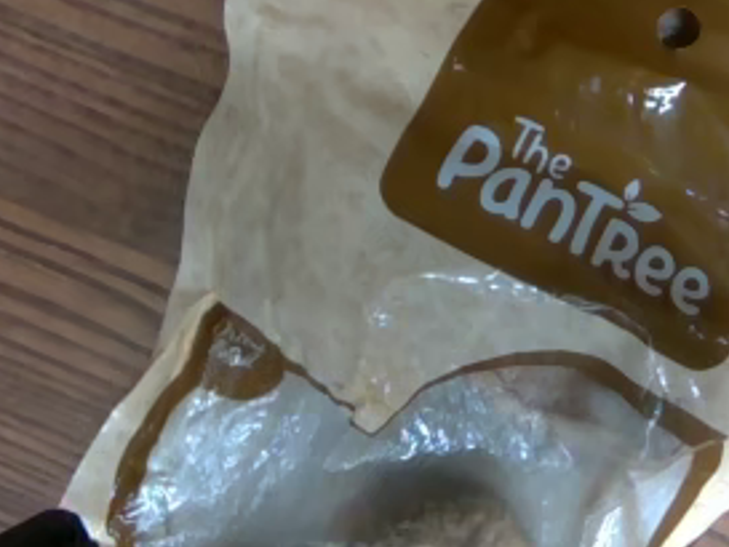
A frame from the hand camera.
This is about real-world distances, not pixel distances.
> Measure the straight-line distance from the spot at (460, 529) to the spot at (65, 65).
~12.6 cm
> For this image, determine the depth of the spot at (490, 540).
~18.0 cm
> what is distance of the spot at (65, 65) to the camera
~19.2 cm
> What's farther from the viewpoint: the spot at (602, 257) or the spot at (121, 294)?
The spot at (121, 294)
